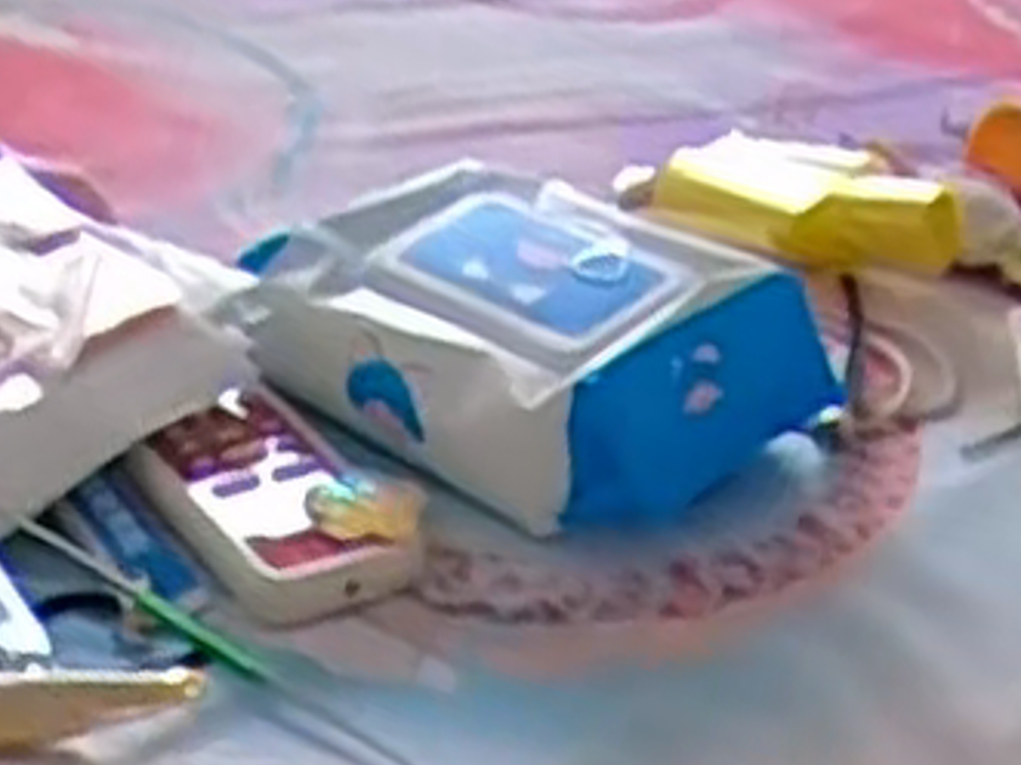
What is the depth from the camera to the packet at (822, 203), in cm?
77.1
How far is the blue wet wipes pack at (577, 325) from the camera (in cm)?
66.0
